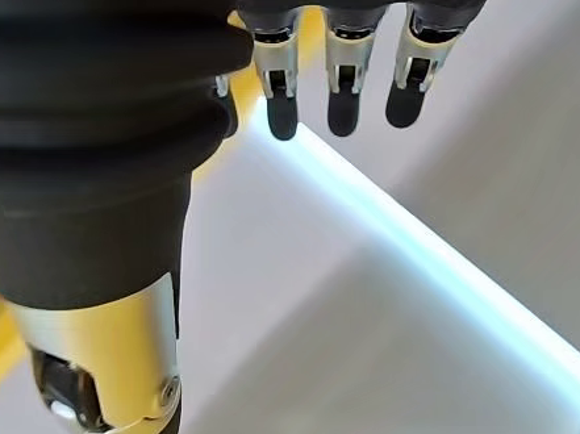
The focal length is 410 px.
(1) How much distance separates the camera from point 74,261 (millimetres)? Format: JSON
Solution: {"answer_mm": 77}
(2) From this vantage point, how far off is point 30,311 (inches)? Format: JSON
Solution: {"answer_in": 3.3}
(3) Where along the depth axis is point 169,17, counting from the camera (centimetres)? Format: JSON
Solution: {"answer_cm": 5.8}
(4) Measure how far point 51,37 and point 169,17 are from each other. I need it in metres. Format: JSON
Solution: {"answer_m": 0.015}
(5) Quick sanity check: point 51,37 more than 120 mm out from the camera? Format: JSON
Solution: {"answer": false}
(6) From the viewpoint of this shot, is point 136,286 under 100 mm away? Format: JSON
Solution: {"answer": true}
